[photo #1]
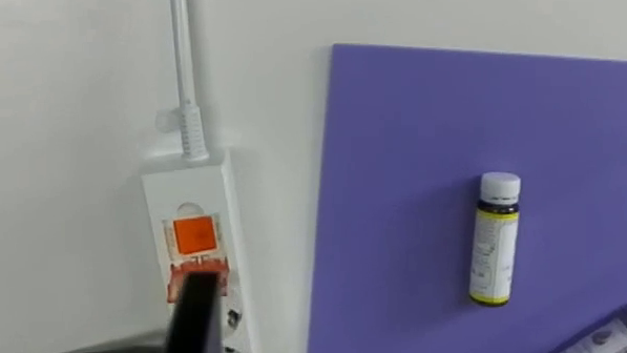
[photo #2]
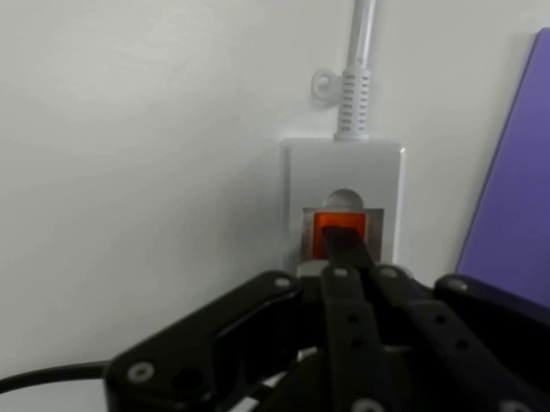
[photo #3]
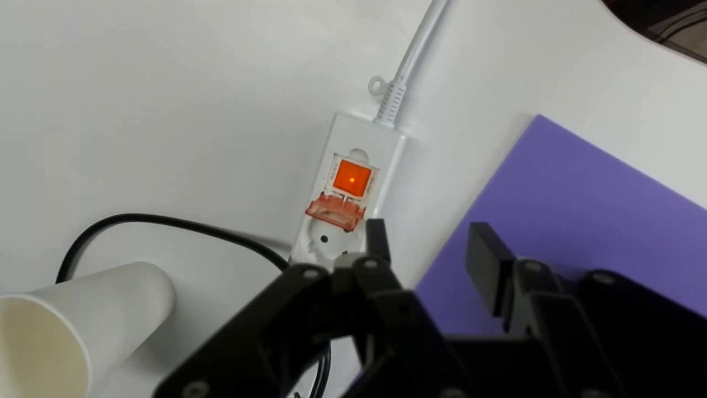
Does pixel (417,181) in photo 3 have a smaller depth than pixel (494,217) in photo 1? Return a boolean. true
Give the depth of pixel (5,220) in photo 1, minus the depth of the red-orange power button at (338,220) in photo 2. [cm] 28.2 centimetres
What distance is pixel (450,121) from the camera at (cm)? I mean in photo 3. 29.4 centimetres
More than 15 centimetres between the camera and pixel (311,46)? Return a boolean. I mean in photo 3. true
